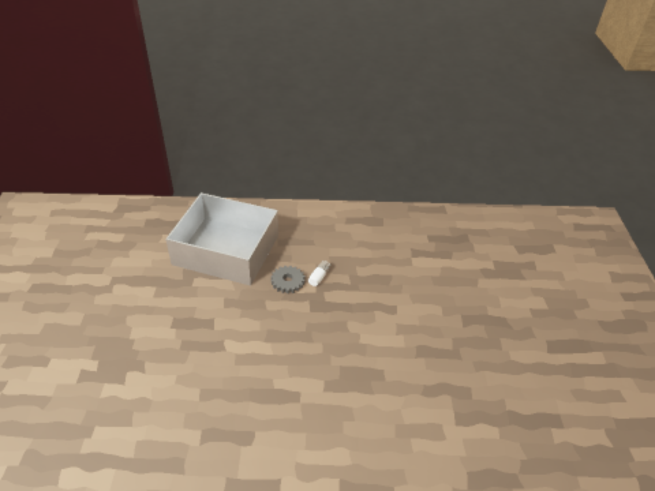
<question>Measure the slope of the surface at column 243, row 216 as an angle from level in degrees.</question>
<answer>About 90 deg</answer>
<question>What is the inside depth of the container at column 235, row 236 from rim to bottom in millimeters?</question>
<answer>About 43 mm</answer>
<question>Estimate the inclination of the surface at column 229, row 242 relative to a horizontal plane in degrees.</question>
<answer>About 0 deg</answer>
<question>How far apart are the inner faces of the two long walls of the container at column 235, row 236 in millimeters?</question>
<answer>About 92 mm</answer>
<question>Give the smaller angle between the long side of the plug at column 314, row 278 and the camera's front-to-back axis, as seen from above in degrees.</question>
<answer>About 26 deg</answer>
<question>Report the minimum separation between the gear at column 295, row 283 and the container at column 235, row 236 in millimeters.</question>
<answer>About 19 mm</answer>
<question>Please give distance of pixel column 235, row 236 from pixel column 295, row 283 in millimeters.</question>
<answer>About 120 mm</answer>
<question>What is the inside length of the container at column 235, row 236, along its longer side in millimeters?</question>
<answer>About 106 mm</answer>
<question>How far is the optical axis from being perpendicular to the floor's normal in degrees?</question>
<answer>About 43 deg</answer>
